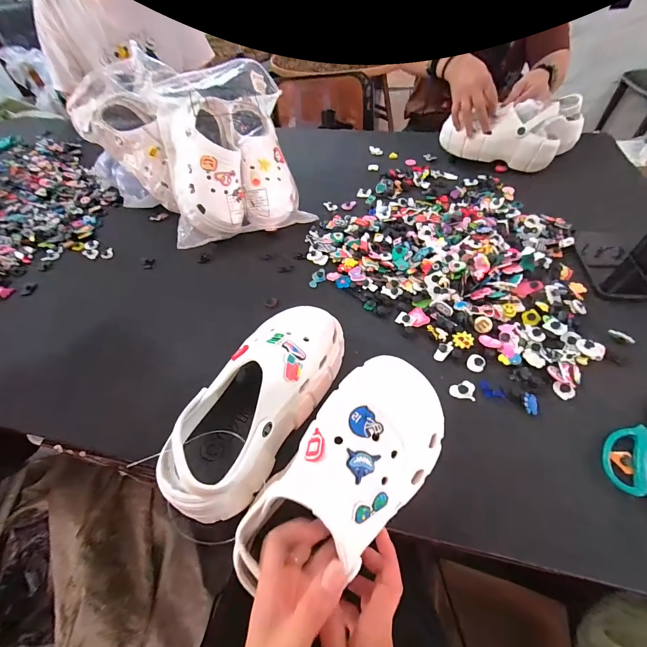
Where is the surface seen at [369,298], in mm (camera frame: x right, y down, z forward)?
(73, -40, 509)

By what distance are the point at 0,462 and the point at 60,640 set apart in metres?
0.510

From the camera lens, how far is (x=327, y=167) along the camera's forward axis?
0.810 meters

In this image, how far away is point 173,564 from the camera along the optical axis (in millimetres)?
673

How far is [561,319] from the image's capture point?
0.445 metres

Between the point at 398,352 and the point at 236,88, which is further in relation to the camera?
the point at 236,88

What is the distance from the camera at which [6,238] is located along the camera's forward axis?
0.645 meters

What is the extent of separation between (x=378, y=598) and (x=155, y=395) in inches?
27.19

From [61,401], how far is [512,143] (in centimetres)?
103.3

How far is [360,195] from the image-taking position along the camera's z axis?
70.8cm

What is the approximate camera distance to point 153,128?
1.900ft

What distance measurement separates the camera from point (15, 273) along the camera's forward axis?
1.950ft

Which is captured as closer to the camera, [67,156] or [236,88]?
[236,88]

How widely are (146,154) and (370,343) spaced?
0.552 metres

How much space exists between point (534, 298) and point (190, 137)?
62.0 cm

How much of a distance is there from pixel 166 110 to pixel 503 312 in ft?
2.174

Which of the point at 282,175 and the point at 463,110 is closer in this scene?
the point at 282,175

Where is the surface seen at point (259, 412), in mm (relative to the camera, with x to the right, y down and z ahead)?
(-62, 85, 306)

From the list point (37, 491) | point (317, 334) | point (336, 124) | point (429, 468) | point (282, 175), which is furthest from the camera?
point (336, 124)

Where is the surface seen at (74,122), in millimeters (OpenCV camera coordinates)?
(-464, -376, 594)

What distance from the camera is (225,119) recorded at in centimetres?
58.6

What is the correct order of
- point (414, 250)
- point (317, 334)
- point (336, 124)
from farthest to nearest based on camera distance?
1. point (336, 124)
2. point (414, 250)
3. point (317, 334)

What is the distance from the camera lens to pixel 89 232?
2.174 ft
